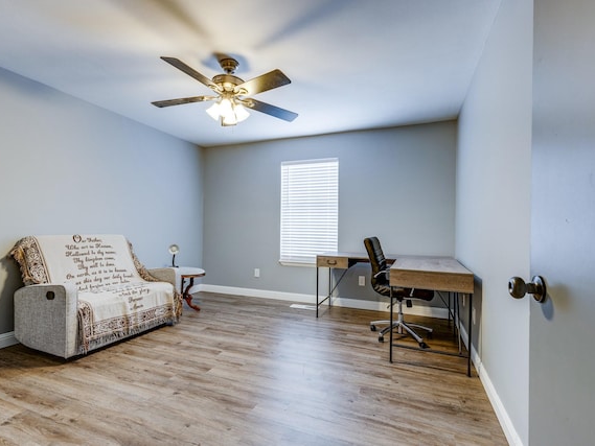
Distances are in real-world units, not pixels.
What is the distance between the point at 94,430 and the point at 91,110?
10.2ft

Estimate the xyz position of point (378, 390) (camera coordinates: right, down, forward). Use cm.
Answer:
(53, 110, 209)

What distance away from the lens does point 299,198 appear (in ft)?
15.0

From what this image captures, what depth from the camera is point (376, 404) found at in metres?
1.92

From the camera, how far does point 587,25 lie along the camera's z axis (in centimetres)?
56

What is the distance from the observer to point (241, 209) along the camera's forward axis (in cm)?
492

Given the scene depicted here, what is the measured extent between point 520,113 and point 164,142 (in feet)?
13.5

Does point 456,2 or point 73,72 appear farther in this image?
point 73,72

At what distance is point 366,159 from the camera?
165 inches

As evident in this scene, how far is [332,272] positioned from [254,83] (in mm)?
2758

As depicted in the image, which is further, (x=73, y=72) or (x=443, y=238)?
(x=443, y=238)

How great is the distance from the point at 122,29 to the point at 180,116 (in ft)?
5.27

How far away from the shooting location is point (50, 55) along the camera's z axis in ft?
7.95

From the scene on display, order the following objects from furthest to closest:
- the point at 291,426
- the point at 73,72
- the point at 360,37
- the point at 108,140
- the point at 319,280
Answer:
1. the point at 319,280
2. the point at 108,140
3. the point at 73,72
4. the point at 360,37
5. the point at 291,426

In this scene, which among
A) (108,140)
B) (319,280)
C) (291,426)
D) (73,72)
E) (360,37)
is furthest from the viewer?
(319,280)

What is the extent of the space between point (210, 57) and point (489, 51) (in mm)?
1994

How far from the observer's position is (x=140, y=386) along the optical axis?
206cm

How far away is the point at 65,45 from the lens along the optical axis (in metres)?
2.27

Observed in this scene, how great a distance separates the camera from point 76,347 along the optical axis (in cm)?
242

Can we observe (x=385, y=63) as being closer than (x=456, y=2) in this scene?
No

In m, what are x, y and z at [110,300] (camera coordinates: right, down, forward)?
(-1.64, 0.68, 2.71)

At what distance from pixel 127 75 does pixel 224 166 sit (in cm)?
236

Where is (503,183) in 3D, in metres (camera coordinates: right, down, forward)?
(1.15, -0.22, 1.78)
